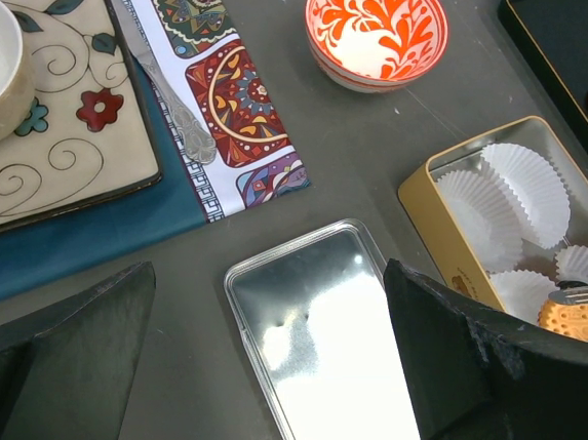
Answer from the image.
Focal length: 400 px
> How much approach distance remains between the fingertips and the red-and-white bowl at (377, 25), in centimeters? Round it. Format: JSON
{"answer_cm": 28}
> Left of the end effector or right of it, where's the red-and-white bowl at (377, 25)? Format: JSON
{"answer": "right"}
